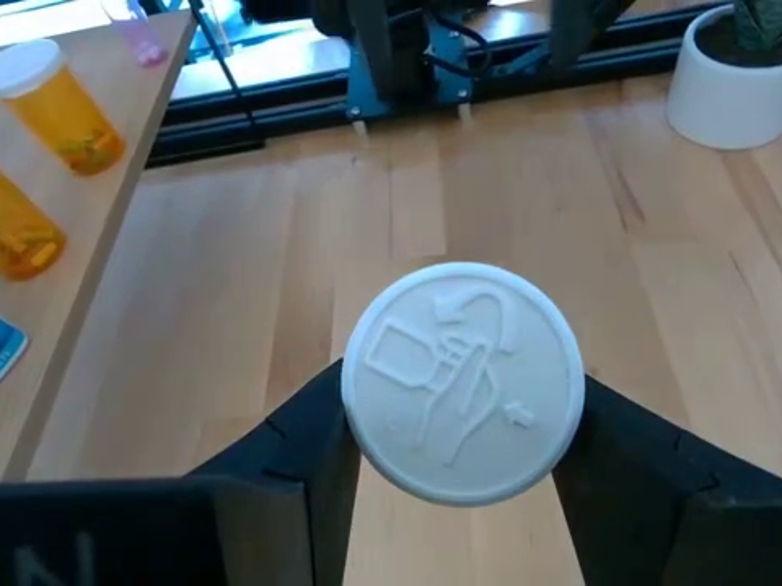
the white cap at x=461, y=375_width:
38 mm
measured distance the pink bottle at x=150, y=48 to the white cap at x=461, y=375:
402 mm
